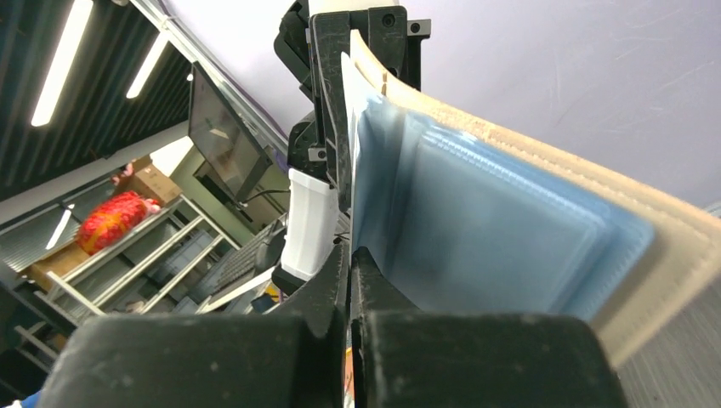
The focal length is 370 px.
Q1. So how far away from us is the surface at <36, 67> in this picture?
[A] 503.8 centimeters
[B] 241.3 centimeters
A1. [B] 241.3 centimeters

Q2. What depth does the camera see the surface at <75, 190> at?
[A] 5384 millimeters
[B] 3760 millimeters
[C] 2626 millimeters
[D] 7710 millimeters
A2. [B] 3760 millimeters

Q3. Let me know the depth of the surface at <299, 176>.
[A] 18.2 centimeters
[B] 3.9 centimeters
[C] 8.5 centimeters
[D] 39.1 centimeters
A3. [D] 39.1 centimeters

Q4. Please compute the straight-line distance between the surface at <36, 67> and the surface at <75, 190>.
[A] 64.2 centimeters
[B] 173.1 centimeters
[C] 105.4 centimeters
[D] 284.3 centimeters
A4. [B] 173.1 centimeters

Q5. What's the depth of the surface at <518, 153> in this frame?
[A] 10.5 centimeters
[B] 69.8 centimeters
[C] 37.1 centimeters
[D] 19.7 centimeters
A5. [A] 10.5 centimeters

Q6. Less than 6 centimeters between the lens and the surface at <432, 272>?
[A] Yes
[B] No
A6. [B] No

